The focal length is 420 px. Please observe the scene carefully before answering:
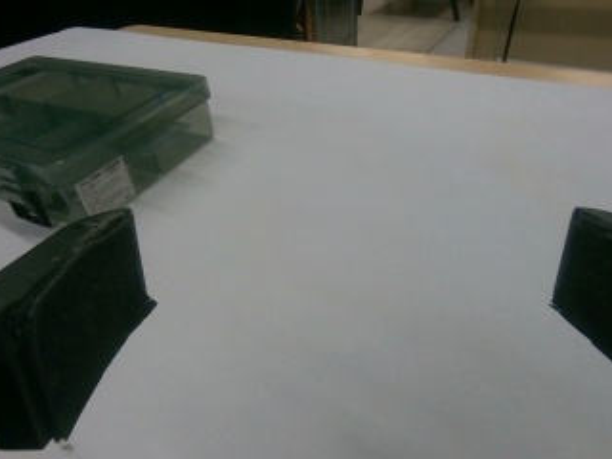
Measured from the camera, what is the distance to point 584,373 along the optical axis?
6.14 inches

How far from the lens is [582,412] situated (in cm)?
14.5

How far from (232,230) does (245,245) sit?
0.017m

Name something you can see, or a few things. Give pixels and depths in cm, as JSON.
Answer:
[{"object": "box", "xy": [58, 123], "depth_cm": 27.1}, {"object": "white label", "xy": [100, 184], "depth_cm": 24.9}]

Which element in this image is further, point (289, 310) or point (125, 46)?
point (125, 46)

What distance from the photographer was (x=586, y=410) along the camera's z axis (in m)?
0.145

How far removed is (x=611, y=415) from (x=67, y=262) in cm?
17.6

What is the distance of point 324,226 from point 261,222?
1.49 inches

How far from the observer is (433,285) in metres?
0.198

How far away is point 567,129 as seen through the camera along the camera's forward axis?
0.303 m

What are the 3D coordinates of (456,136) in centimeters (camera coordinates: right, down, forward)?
(11.2, -6.9, 30.7)

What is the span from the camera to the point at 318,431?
150 millimetres

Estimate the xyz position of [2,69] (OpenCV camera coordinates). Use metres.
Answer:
(-0.254, -0.134, 0.354)

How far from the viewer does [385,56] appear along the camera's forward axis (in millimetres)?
518

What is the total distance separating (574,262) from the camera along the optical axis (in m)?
0.083

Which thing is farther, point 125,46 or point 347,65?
point 125,46

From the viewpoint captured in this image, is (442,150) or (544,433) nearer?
(544,433)

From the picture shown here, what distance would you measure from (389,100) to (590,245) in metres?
0.312
